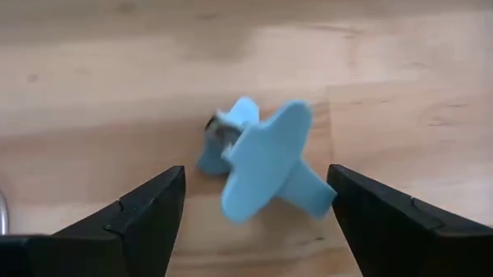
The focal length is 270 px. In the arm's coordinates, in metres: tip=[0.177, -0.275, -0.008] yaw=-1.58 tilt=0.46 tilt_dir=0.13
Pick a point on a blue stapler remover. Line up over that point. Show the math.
Blue stapler remover: pixel (259, 157)
Where the gripper would land: (262, 174)
Offset right in the picture ~ -0.002 m
Offset up in the picture ~ 0.007 m
Picture right, in the arm's axes = (cos(yaw), sin(yaw)) = (cos(-1.58), sin(-1.58)) = (-0.009, -1.000)
Picture up, in the arm's axes = (-sin(yaw), cos(yaw)) = (1.000, -0.009)
Move = offset right * picture right + offset up * picture up = -0.002 * (-0.009, -1.000) + 0.007 * (1.000, -0.009) = (0.007, 0.002) m
Goal = tip + move = (0.177, -0.275) + (0.007, 0.002) = (0.184, -0.273) m
Distance to move = sqrt(0.007**2 + 0.002**2) = 0.007 m
Lined up to begin with (within 0.02 m)? 0.007 < 0.02, so yes
